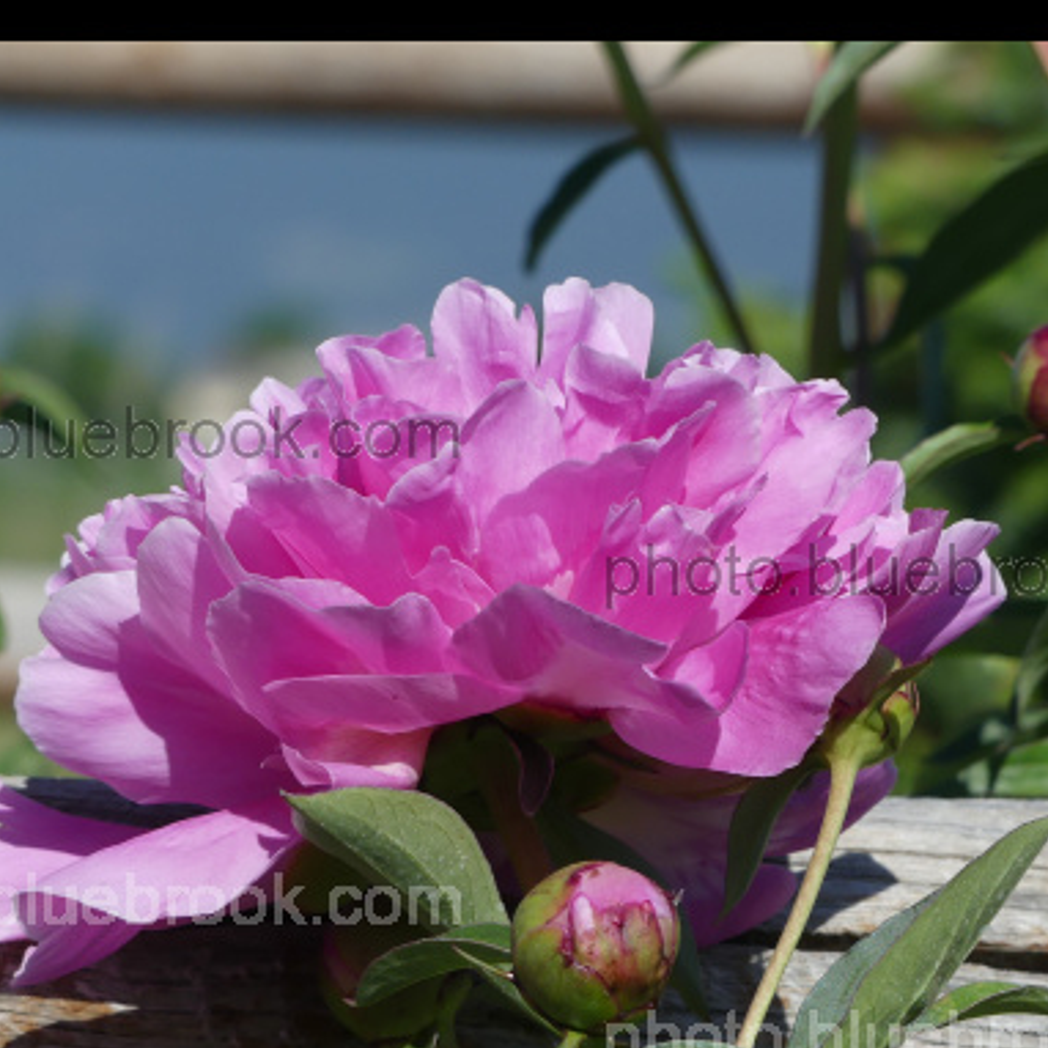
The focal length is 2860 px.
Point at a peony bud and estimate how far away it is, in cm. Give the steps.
Pixel: (593, 945)
Edges: (530, 999), (659, 887)
Apparent span = sqrt((659 - 530)^2 + (999 - 887)^2) = 171 px
True span: about 2.3 cm
Depth = focal length * true span / apparent span = 2860 * 2.3 / 171 = 38.5 cm
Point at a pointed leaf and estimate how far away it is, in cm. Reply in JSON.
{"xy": [887, 999], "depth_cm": 41.0}
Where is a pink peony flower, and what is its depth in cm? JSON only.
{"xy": [467, 610], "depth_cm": 40.7}
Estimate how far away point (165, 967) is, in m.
0.48
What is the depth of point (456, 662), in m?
0.40
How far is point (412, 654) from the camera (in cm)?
40.2
